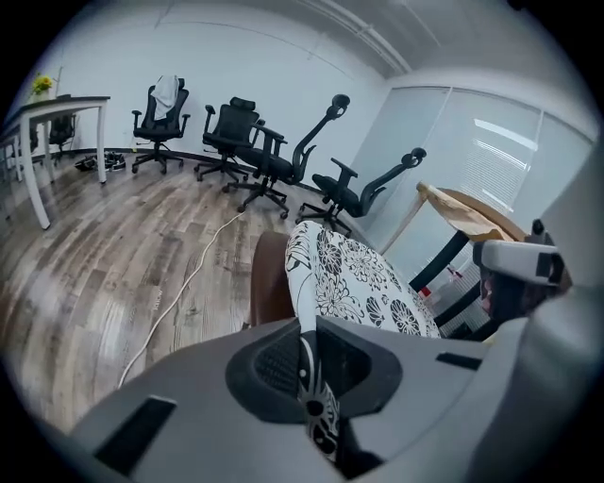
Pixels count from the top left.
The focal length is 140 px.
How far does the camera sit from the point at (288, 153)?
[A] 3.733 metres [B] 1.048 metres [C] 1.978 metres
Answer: [C] 1.978 metres
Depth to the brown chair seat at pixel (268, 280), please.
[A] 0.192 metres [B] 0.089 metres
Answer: [A] 0.192 metres
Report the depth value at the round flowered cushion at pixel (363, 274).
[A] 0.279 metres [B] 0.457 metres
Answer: [A] 0.279 metres
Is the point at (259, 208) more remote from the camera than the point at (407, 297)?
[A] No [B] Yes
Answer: [B] Yes
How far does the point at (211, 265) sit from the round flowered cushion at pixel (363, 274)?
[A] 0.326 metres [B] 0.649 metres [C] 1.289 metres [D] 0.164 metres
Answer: [B] 0.649 metres
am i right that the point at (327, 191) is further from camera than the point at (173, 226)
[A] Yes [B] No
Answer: [A] Yes
